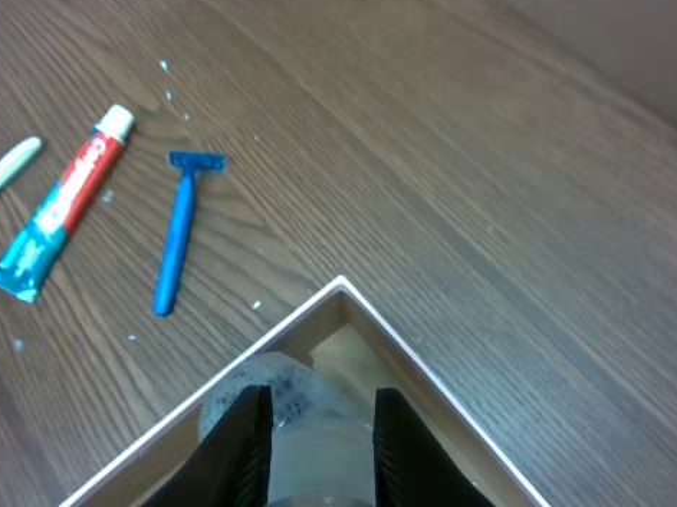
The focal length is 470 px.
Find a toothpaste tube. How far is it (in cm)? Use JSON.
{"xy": [17, 275], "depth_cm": 30.7}
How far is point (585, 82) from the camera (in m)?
0.33
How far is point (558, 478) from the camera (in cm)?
25.4
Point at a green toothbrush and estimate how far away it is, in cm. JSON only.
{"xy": [12, 163], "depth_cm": 34.1}
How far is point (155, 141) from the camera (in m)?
0.34
